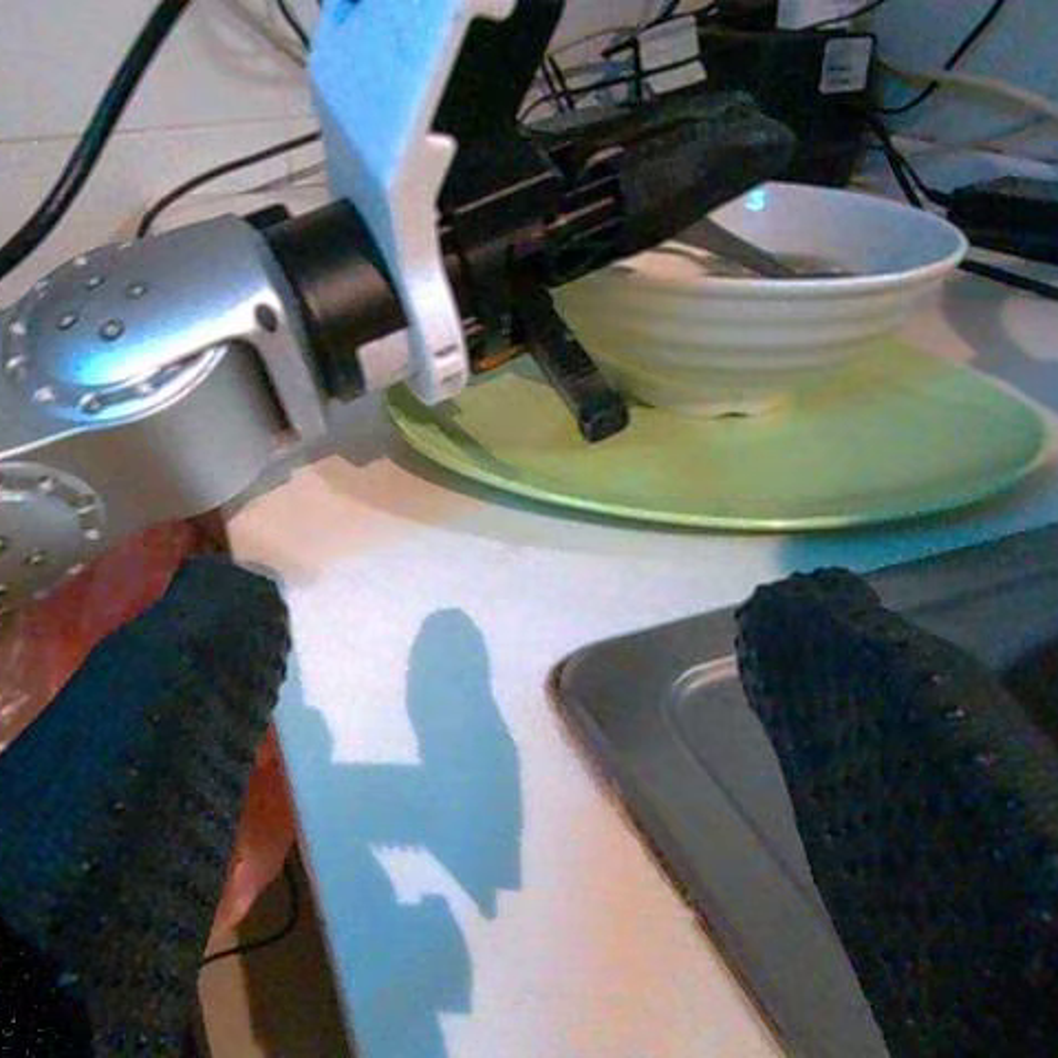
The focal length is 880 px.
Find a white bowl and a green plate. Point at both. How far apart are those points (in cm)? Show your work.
White bowl: at (693, 340), depth: about 28.9 cm
Green plate: at (904, 435), depth: about 30.8 cm
Gap across the image: about 8.6 cm
Depth gap = 30.8 - 28.9 = 1.9 cm
Straight-line distance = sqrt(gap across the image^2 + depth gap^2) = sqrt(8.6^2 + 1.9^2) = 8.8 cm
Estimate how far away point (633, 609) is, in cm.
24.5
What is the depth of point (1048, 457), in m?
0.307
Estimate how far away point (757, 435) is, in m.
0.321
